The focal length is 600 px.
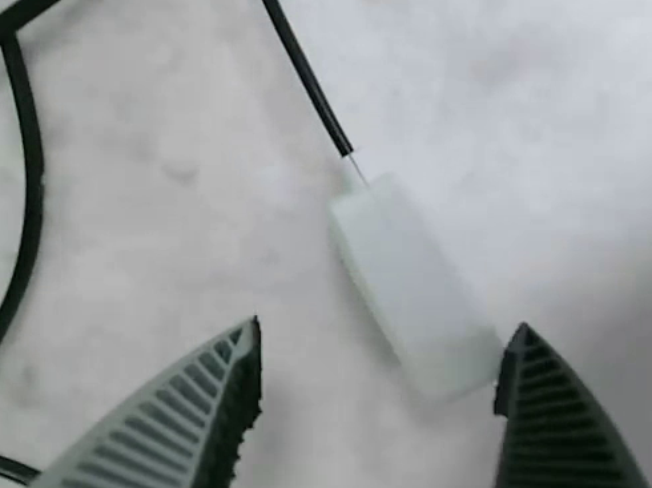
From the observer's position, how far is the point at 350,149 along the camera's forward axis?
0.472ft

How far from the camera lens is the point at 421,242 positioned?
14.1 cm

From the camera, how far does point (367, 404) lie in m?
0.157

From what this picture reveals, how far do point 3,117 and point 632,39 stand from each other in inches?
5.91

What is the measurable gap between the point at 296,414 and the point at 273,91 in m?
0.083

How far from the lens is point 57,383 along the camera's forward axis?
0.519ft

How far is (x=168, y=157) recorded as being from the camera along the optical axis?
14.6cm

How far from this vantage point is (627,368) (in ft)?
0.501

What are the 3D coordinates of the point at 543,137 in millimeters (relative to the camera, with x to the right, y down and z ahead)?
(51, -25, 143)

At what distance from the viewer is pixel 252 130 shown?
0.145 meters

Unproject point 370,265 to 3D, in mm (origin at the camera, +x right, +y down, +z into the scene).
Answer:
(10, 5, 141)

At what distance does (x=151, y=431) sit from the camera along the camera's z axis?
9.3 cm

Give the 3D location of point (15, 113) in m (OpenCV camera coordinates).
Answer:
(-0.077, -0.032, 0.146)

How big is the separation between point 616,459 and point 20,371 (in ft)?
0.463

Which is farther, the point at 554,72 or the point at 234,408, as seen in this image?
the point at 554,72

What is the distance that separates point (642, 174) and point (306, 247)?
0.080m

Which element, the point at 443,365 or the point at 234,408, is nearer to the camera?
the point at 234,408

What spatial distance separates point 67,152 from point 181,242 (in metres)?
0.036

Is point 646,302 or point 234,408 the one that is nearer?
point 234,408

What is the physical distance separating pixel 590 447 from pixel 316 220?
7.9 centimetres

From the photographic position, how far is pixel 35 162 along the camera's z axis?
14.5 centimetres
